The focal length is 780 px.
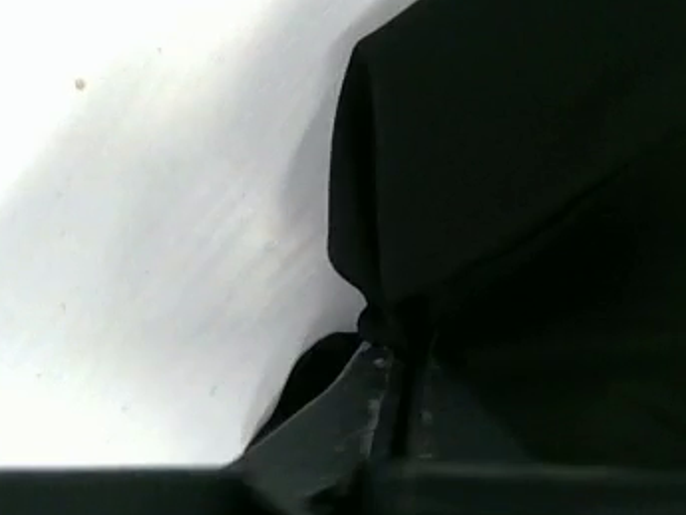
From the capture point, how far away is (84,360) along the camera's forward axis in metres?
0.161

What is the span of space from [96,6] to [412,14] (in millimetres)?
52

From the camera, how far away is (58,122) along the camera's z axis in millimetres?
143

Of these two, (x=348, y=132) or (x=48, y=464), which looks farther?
(x=48, y=464)

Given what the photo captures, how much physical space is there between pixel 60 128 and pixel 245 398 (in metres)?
0.061

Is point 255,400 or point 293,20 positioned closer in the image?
point 293,20

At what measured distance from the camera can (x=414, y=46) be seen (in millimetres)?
131

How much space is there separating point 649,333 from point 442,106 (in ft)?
0.209

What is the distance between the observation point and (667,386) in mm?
157

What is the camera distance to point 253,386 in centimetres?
15.8

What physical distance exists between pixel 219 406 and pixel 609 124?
0.305 feet

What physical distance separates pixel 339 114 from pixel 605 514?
11.0cm

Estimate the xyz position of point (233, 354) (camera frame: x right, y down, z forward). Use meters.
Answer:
(-0.021, 0.019, 0.155)

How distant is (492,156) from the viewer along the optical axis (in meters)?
0.136

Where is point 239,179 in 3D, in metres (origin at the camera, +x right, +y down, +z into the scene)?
(-0.018, -0.014, 0.142)

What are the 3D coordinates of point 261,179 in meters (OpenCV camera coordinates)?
(-0.014, -0.014, 0.141)

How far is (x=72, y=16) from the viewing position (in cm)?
13.6

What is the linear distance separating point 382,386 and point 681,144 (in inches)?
2.83

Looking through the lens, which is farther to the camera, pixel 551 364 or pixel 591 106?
pixel 551 364

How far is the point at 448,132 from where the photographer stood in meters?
0.135

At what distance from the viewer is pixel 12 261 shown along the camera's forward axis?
0.154 m
